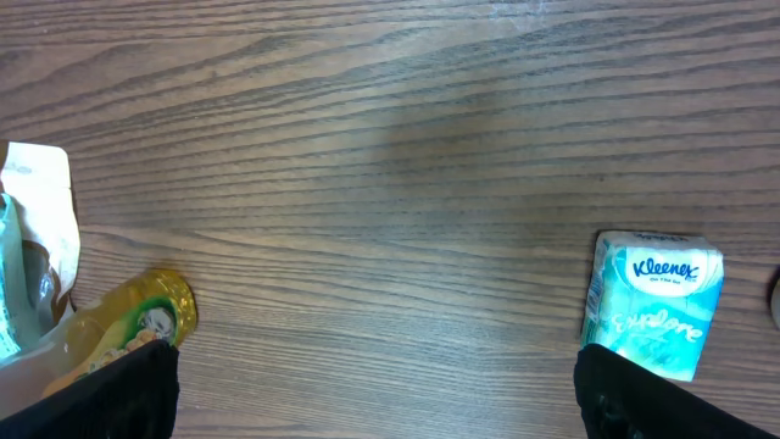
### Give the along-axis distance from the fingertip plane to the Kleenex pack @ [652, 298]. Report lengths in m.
About 0.086 m

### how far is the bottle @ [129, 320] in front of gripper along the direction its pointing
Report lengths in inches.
About 4.7 in

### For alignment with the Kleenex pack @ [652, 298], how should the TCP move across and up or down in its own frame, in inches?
Right 5.1 in and down 1.7 in

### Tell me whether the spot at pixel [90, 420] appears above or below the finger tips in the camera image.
Below

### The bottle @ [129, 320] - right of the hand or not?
No

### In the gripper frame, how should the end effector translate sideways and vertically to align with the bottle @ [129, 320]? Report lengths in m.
Left 0.158 m and down 0.086 m

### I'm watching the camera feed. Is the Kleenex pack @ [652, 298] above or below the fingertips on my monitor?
Above

